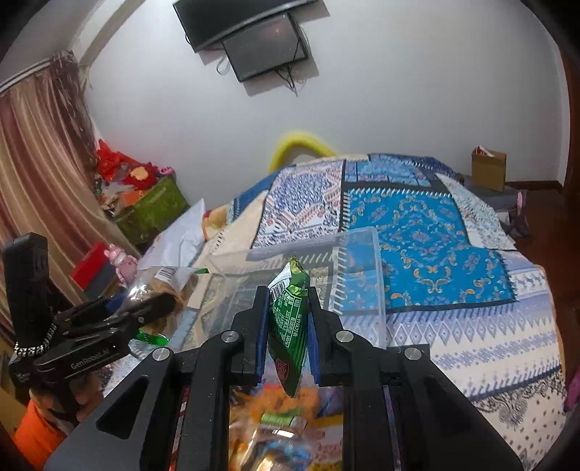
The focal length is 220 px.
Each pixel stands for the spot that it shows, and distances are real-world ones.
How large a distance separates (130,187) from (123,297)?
1.502m

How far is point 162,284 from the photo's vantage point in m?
0.179

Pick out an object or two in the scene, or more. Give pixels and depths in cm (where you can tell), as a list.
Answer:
- cardboard box (487,169)
- patterned blue quilt (417,217): 33.7 cm
- small green snack packet (288,326): 10.0 cm

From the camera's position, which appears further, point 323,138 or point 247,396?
point 323,138

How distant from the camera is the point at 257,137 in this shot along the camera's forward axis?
124.8 centimetres

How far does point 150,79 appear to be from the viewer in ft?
3.424

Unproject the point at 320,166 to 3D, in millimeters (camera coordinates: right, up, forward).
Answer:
(93, 184, 529)

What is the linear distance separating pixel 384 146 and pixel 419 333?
1.172 meters

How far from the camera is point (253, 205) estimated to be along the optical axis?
1.668ft

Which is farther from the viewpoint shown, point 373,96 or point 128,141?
point 128,141

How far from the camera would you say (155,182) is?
144.2 centimetres

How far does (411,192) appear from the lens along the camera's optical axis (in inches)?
14.66

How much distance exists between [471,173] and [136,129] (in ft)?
7.924

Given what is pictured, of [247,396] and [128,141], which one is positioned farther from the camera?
[128,141]

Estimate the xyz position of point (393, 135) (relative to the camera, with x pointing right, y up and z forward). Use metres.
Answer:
(0.607, 0.579, 1.029)

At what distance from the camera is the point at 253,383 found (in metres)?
0.065

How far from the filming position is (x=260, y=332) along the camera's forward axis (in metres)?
0.083

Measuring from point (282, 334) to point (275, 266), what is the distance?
265 mm
